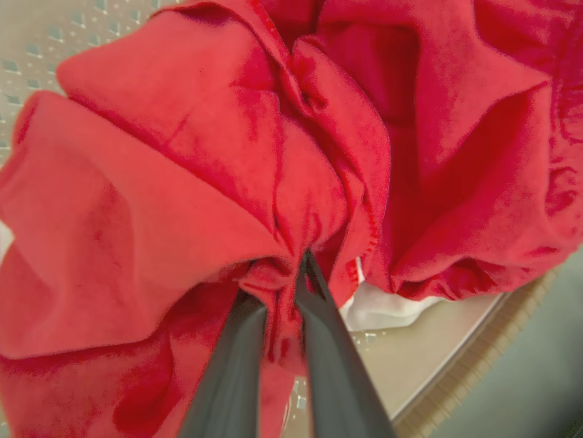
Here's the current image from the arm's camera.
The spot at x=18, y=58 is how far from the camera? Answer in mm. Leave out the unit.
134
Range to the spot at x=39, y=30? Answer in mm. Leave out the unit.
132
How far away does the spot at x=44, y=58 sit from the point where this was shot? Answer in mm. Leave out the unit.
143
please estimate depth for the spot at x=16, y=85
Answer in mm. Leave out the unit.
141
Distance of the spot at x=44, y=43 relative to the spot at x=82, y=16? Answer in mm. Leave out the unit.
23
I want to know how far the spot at x=10, y=63 is from the camera. Answer in mm. Leave out the unit.
132
